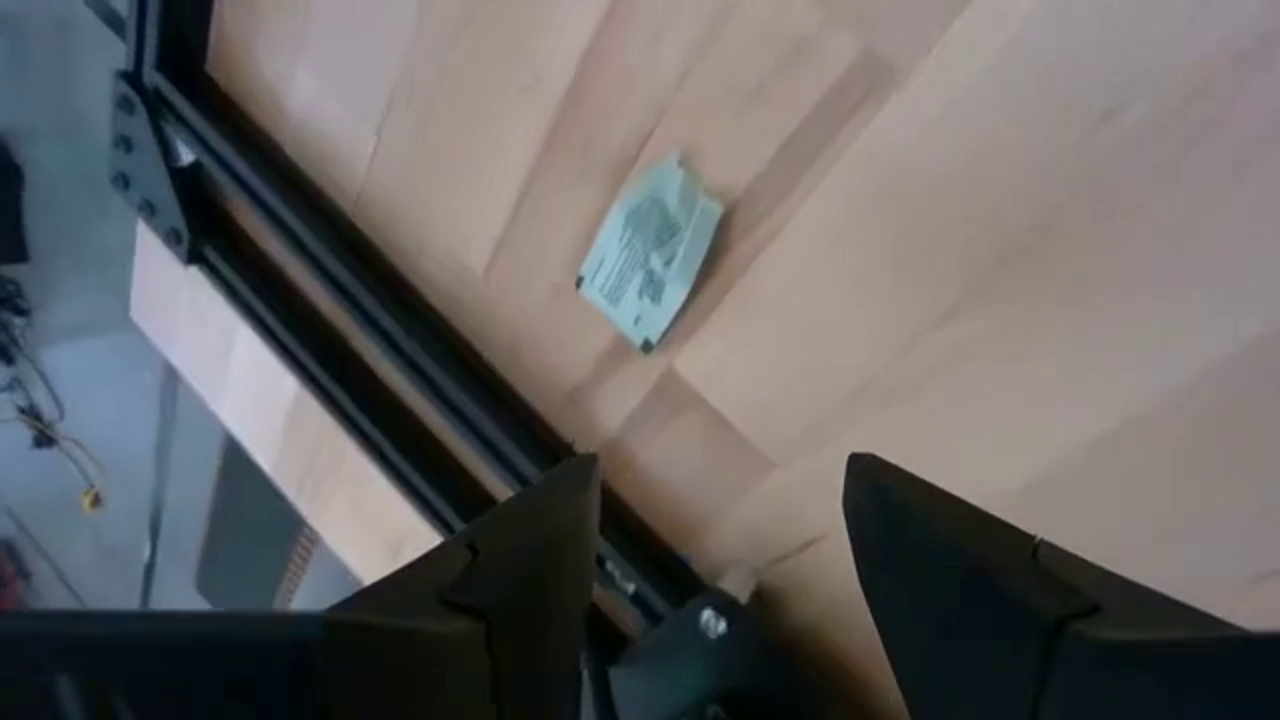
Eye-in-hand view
Need the pale green packet near <647, 257>'s length. approximately 0.053 m
What is the direct line distance between the pale green packet near <647, 257> and the black frame rail near <243, 169>? approximately 0.175 m
How far is the black frame rail near <243, 169> from where the picture was taken? approximately 0.252 m
